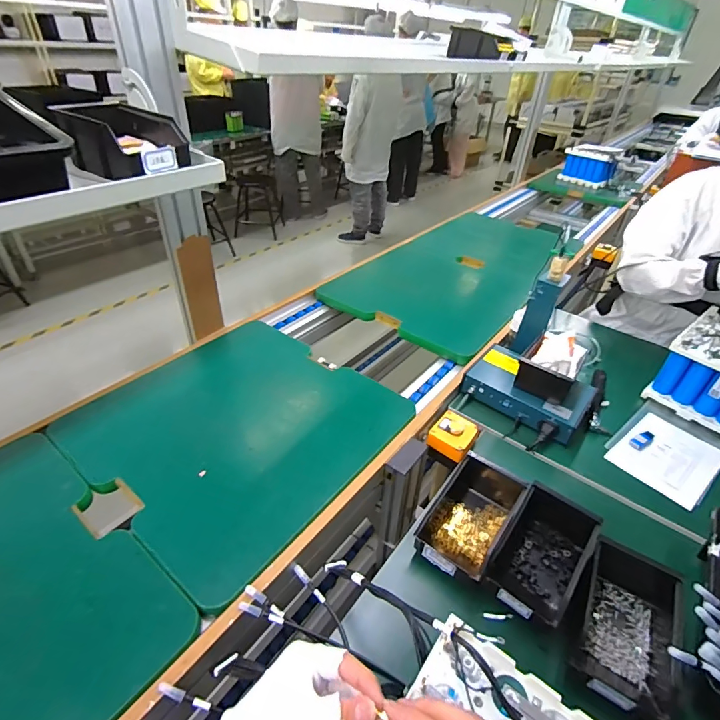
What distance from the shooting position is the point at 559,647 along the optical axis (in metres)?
0.536

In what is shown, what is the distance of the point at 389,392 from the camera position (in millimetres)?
862

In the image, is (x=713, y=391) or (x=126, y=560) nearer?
(x=126, y=560)

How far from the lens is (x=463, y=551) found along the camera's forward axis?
2.067 ft

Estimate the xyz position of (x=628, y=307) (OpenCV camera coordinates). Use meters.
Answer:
(0.742, -0.147, 1.159)

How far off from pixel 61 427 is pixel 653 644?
96.9cm

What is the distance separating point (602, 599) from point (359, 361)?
108.1 cm

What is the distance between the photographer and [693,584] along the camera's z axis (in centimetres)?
52.5

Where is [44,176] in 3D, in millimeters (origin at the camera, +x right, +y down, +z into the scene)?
(-358, -208, 475)

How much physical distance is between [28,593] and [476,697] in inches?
21.20

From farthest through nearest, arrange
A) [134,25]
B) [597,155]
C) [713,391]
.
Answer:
1. [597,155]
2. [713,391]
3. [134,25]

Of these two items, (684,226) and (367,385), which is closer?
(367,385)

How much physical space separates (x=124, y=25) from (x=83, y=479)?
0.702 metres

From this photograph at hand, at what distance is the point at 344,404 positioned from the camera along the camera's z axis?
828 mm

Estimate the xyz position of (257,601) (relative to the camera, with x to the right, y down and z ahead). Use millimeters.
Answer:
(-132, 308, 536)

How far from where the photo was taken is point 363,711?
0.957ft

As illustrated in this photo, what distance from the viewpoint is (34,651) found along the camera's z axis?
48.4 centimetres

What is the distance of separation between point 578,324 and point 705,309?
0.962ft

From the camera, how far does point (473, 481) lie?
72.0 cm

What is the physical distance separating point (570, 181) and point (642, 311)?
148.8 cm

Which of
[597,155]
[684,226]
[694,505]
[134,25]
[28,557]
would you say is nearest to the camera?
[28,557]

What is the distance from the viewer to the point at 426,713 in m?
0.279

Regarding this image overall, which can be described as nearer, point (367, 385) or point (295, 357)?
point (367, 385)
